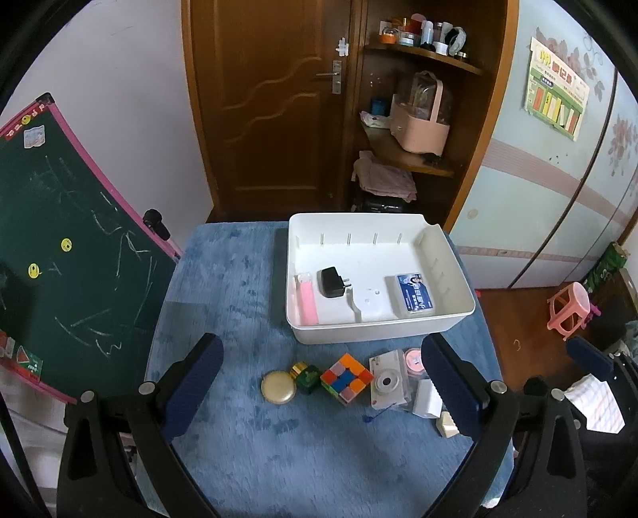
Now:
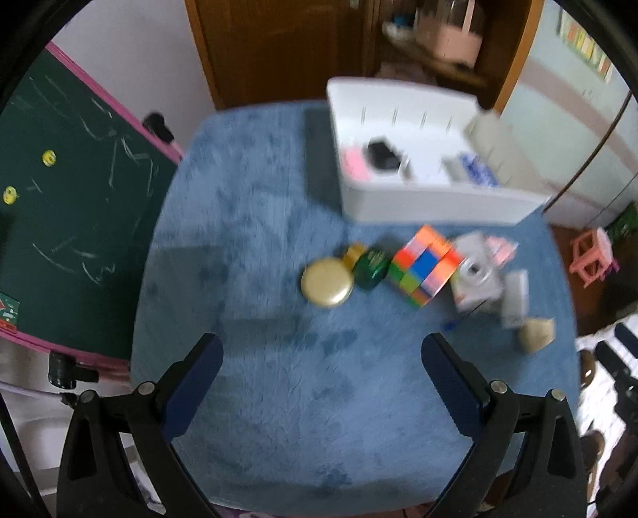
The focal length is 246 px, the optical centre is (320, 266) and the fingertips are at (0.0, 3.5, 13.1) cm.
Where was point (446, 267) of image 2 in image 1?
[360, 383]
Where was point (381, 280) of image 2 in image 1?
[316, 387]
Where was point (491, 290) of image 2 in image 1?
[397, 397]
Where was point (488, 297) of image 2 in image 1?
[394, 402]
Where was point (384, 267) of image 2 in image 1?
[316, 380]
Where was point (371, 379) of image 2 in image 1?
[308, 452]
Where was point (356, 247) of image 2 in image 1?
[298, 365]
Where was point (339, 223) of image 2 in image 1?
[290, 343]
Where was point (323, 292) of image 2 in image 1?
[276, 394]
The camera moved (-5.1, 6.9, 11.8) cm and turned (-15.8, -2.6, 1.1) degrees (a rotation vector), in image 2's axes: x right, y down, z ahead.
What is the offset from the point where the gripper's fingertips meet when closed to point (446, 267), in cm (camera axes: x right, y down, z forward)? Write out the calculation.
Match in image 1: (360, 383)
Lens distortion: too large to triangulate
Estimated depth ~ 21.6 cm
Right of the camera ~ 12.3 cm
Down from the camera ~ 0.1 cm
Offset = (right, down, depth) - fingertips = (12.3, 0.1, 21.6) - (0.0, 3.5, 13.1) = (12.3, -3.4, 8.5) cm
Would closing now pinch that exact spot? no
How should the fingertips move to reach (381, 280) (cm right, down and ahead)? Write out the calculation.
Match in image 1: (316, 387)
Lens distortion: small
With the camera's turn undone = (316, 387) rotated by (15.8, 2.6, -1.1) degrees = (329, 311)
Parallax in x = 329 - 381 = -52 px
Pixels from centre = 329 - 320 = 9 px
Depth = (focal length * move right - pixels from centre * move ahead) / parallax = (246 * (-5.1) - 9 * 11.8) / (-52) = (-1254.6 - 106.2) / (-52) = -1360.8 / (-52) = 26.2 cm
Right of the camera ~ 6.7 cm
Down from the camera ~ 1.5 cm
Offset = (right, down, depth) - fingertips = (6.7, 1.5, 26.2) - (0.0, 3.5, 13.1) = (6.7, -2.0, 13.1) cm
Would closing now pinch that exact spot? no
